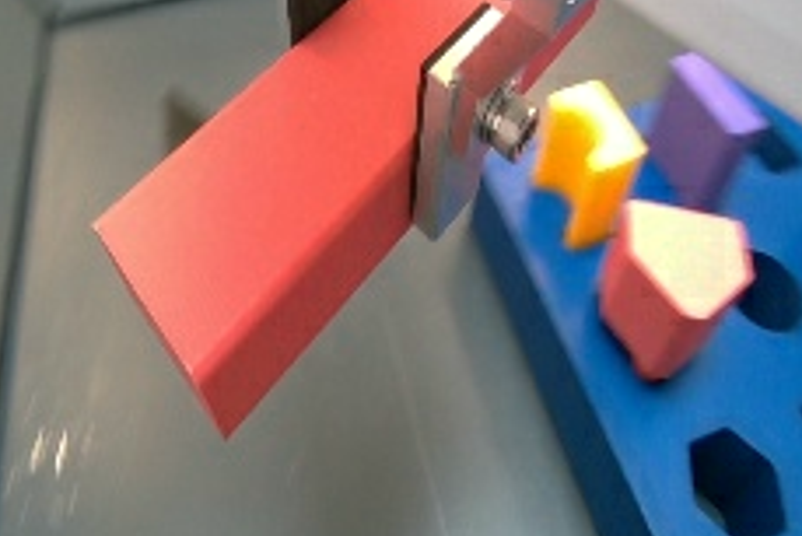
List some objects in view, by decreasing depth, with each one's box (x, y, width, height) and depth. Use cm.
1. purple block: [648, 53, 119, 157], 31.0 cm
2. yellow arch block: [532, 81, 116, 168], 28.9 cm
3. red pentagonal block: [599, 200, 154, 182], 24.8 cm

